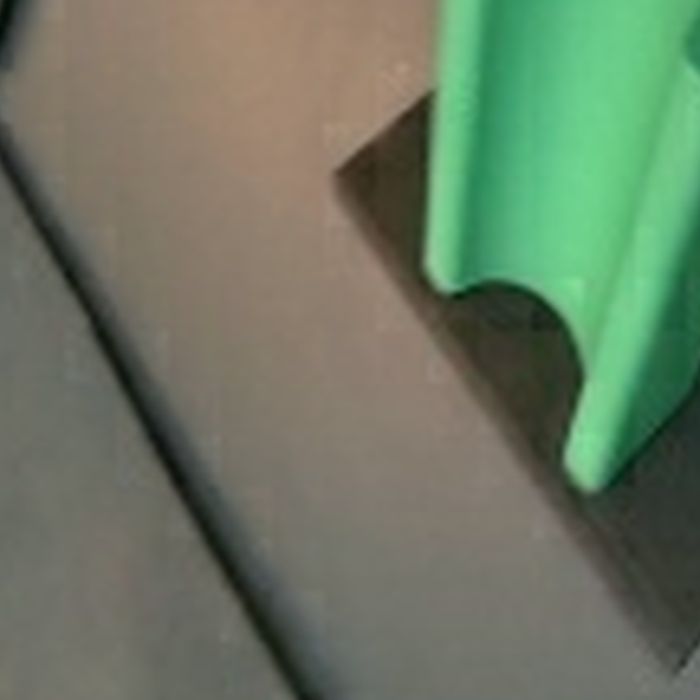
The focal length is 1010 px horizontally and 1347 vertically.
Is the spot at pixel (165,320) nearer than 0.6 m to the camera or not?
(A) No
(B) Yes
=> (B)
Determine whether the spot at pixel (521,657) is located at a distance greater than 0.34 m from the camera.
(A) No
(B) Yes
=> (A)
what's the real distance the spot at pixel (16,664) to the spot at pixel (521,657)
(A) 0.162 m
(B) 0.088 m
(C) 0.296 m
=> (A)
Report the depth value at the spot at pixel (16,664).
(A) 0.628 m
(B) 0.181 m
(C) 0.337 m
=> (C)
ok so the spot at pixel (353,243) and the spot at pixel (87,16), which one is further away from the camera in this shot
(A) the spot at pixel (353,243)
(B) the spot at pixel (87,16)
=> (B)
What's the camera depth reading for the spot at pixel (463,521)?
(A) 0.282 m
(B) 0.193 m
(C) 0.413 m
=> (A)
